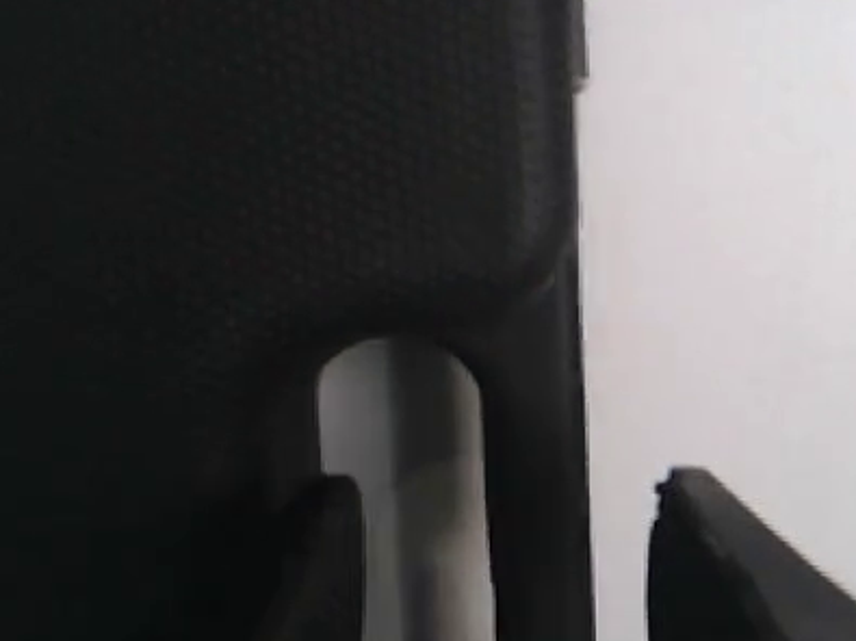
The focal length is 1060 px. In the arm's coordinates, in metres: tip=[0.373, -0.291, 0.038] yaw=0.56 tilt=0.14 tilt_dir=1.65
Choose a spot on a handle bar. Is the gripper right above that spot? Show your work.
Handle bar: at (549, 596)
Spot straight below the gripper: (509, 565)
Error right in the image ~ 0.005 m
Error up in the image ~ -0.003 m
Image right, in the arm's axes = (cos(yaw), sin(yaw)) = (cos(0.56), sin(0.56)) = (0.847, 0.531)
Image up, in the arm's axes = (-sin(yaw), cos(yaw)) = (-0.531, 0.847)
Move = error right * image right + error up * image up = 0.005 * (0.847, 0.531) + (-0.003) * (-0.531, 0.847) = (0.006, 0.000) m
Target = tip + move = (0.373, -0.291) + (0.006, 0.000) = (0.379, -0.291) m
Length of the move = sqrt(0.006**2 + 0.000**2) = 0.006 m
Lined up (within 0.02 m)? 0.006 < 0.02, so yes
